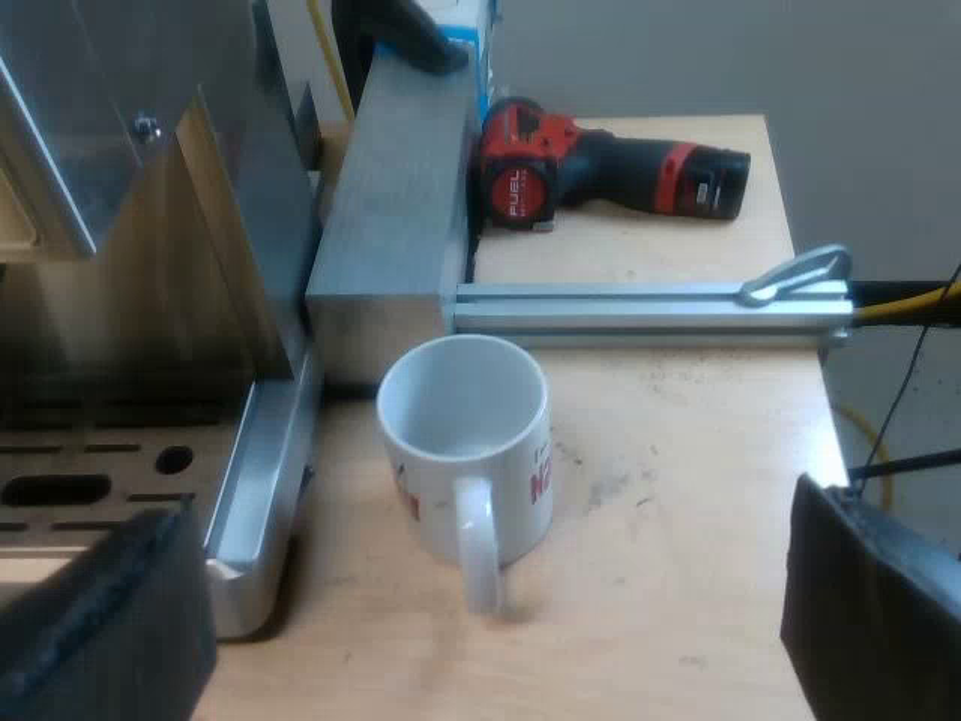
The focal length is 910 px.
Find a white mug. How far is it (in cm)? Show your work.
Position in the image: (466, 401)
Edge pixels: (460, 335), (470, 610)
Span in pixels = √((470 - 460)² + (610 - 335)²) = 275 px
Real span ≈ 13.4 cm
Distance = focal length × real span / span in pixels = 910 × 13.4 / 275 = 44.3 cm
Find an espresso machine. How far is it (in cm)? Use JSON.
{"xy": [161, 226], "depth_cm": 44.0}
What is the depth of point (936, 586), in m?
0.08
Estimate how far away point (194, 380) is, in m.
0.51
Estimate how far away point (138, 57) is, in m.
0.34
